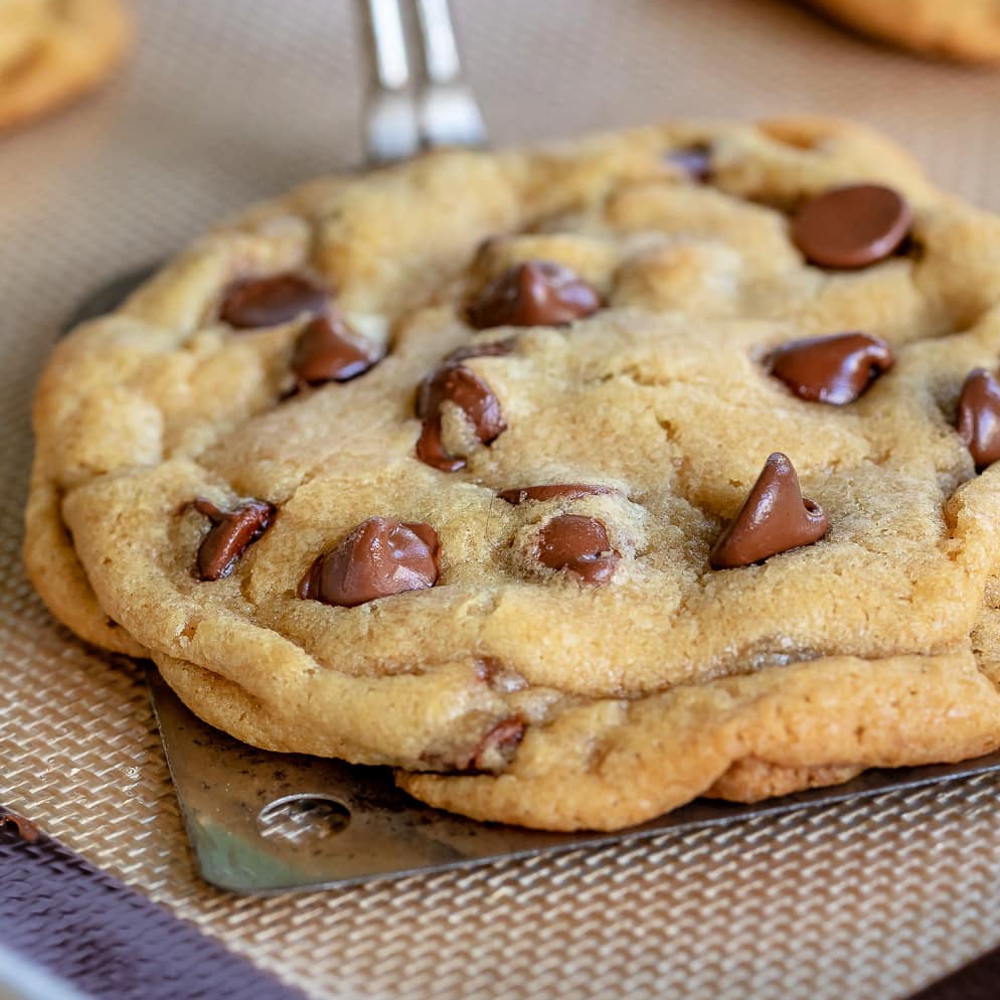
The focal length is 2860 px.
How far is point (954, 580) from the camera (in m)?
0.24
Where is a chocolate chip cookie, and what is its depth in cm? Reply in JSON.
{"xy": [612, 467], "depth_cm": 25.4}
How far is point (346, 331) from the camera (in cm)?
27.2
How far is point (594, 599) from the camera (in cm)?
23.9
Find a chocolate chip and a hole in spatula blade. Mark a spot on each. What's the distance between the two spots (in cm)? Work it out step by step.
Chocolate chip: pixel (374, 562), depth ~ 24.2 cm
Hole in spatula blade: pixel (303, 817), depth ~ 23.7 cm
Gap across the image ~ 2.1 cm
Depth gap = 24.2 - 23.7 = 0.5 cm
Total distance = sqrt(gap across the image**2 + depth gap**2) = sqrt(2.1**2 + 0.5**2) = 2.2 cm
